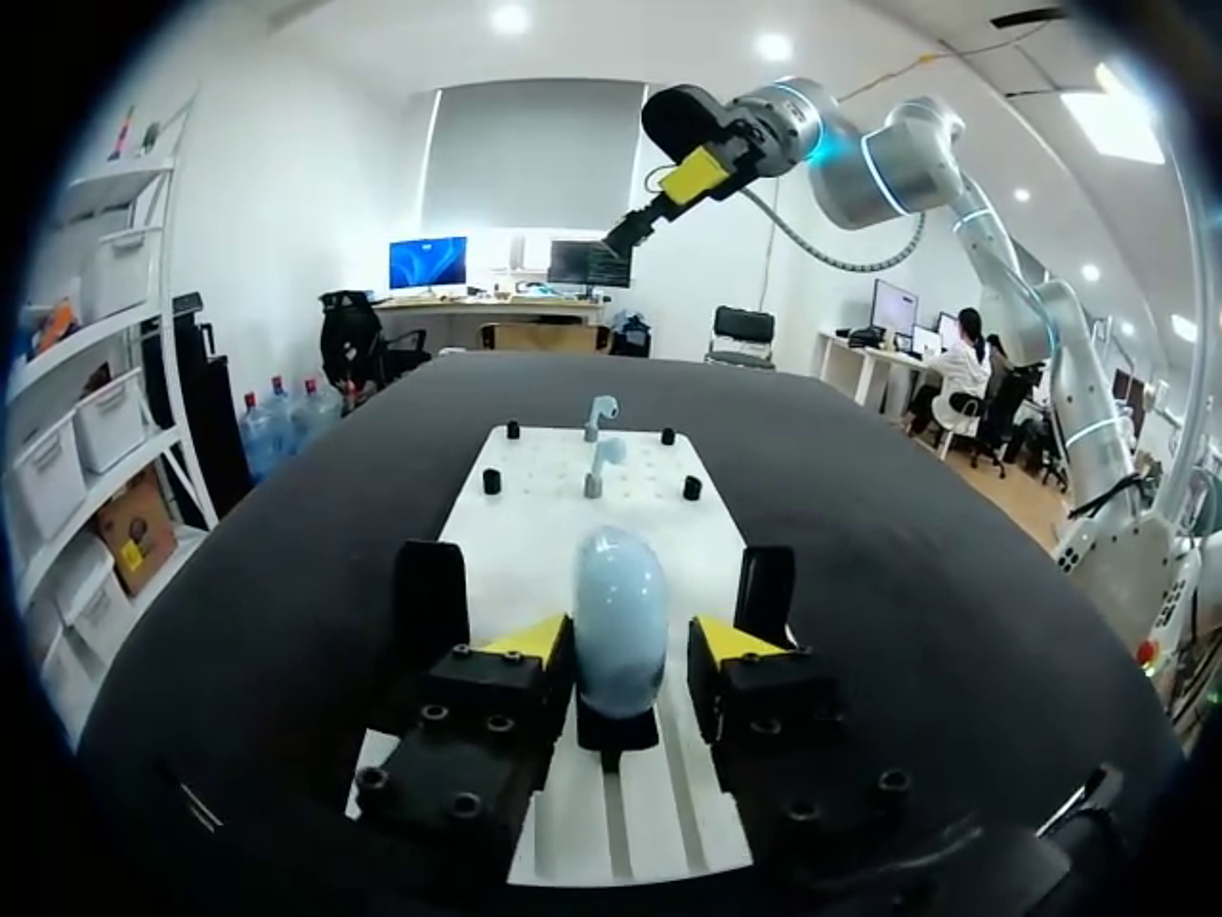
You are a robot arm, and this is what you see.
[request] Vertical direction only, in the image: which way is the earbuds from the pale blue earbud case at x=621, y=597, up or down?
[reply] up
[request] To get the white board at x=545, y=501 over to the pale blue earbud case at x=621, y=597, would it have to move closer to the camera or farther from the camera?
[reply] closer
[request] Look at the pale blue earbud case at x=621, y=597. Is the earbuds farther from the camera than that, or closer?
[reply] farther
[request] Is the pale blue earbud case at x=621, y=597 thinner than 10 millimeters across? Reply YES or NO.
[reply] NO
